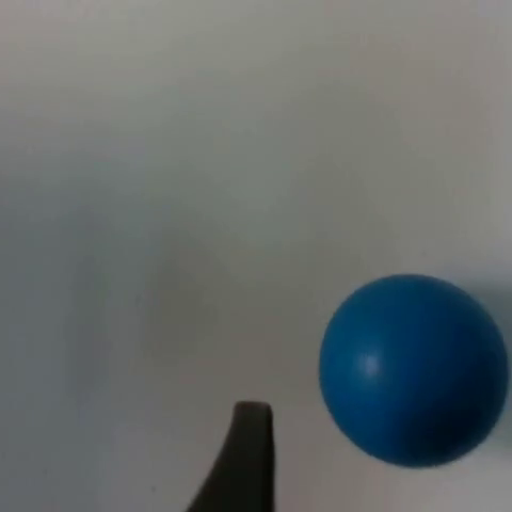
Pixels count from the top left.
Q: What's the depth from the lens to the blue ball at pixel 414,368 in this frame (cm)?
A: ~14.6 cm
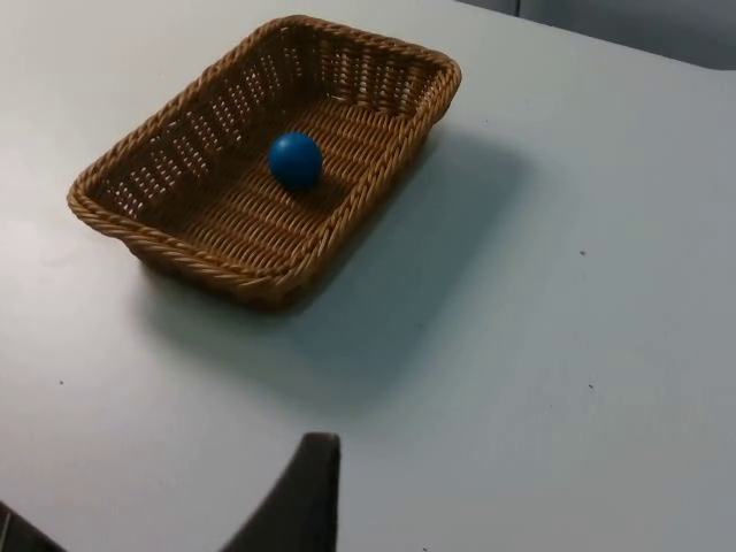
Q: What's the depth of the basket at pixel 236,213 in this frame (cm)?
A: ~56.1 cm
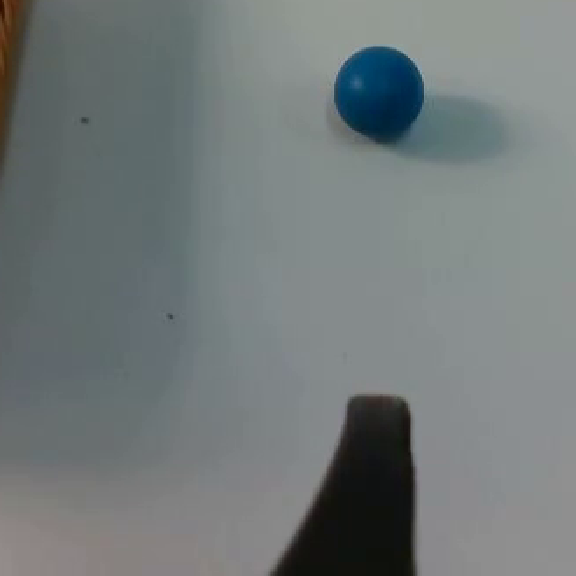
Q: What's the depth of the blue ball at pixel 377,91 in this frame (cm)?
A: ~49.6 cm
